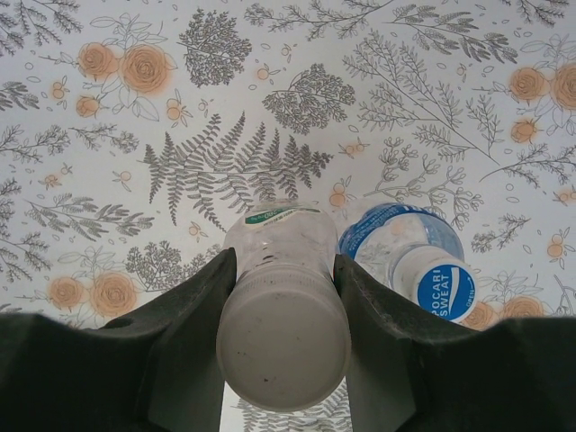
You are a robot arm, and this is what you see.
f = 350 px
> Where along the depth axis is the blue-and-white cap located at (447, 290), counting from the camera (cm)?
14.5 cm
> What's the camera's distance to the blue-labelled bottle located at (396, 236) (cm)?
17.9 cm
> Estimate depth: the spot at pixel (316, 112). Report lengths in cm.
29.6 cm
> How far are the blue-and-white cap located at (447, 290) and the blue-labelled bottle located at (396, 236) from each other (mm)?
41 mm
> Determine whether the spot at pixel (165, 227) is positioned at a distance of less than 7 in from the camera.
no
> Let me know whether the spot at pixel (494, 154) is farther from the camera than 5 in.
yes
